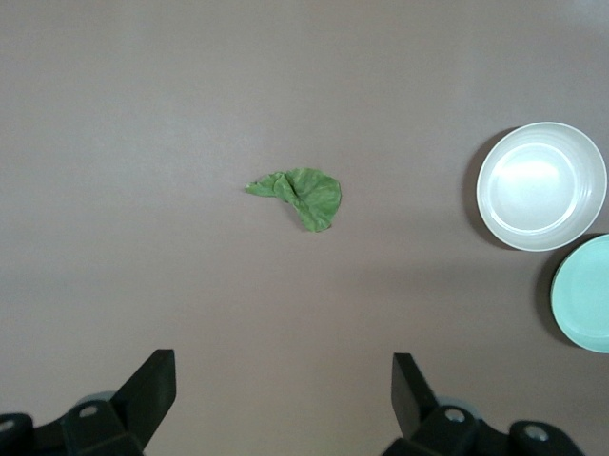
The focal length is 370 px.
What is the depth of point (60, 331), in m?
0.63
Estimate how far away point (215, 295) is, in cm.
61.7
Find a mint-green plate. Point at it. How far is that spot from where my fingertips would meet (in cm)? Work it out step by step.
Where the fingertips would meet: pixel (284, 371), depth ≈ 16.4 cm
Mint-green plate: pixel (582, 295), depth ≈ 59.7 cm
Ahead = object depth - fingertip depth = 59.7 - 16.4 = 43.3 cm
Right of the fingertips ≈ 46.1 cm
Down from the fingertips ≈ 4.2 cm
Distance = sqrt(ahead^2 + right^2 + down^2) = sqrt(43.3^2 + 46.1^2 + 4.2^2) = 63.4 cm
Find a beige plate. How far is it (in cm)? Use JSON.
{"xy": [541, 186], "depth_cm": 58.0}
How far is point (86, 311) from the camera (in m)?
0.62
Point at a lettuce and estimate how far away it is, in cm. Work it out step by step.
Position in the image: (300, 197)
Opposite edges: (271, 173), (336, 213)
Size in pixels = sqrt((336 - 271)^2 + (213 - 173)^2) = 76 px
True size ≈ 12.1 cm
Depth = focal length * true size / size in pixels = 370 * 12.1 / 76 = 58.9 cm
